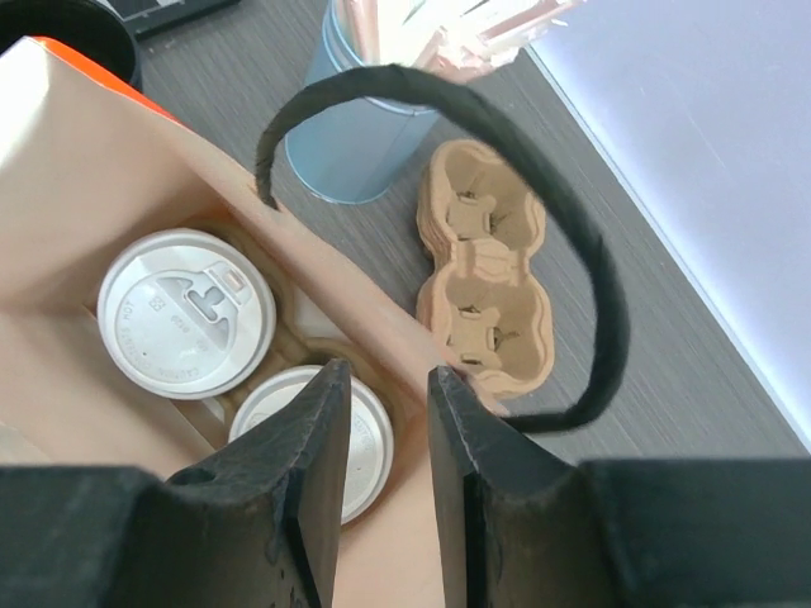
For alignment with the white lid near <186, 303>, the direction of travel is left.
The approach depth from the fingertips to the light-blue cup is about 0.28 metres.
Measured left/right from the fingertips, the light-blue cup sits 0.03 metres left.
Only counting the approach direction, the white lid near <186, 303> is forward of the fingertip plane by 0.11 metres.
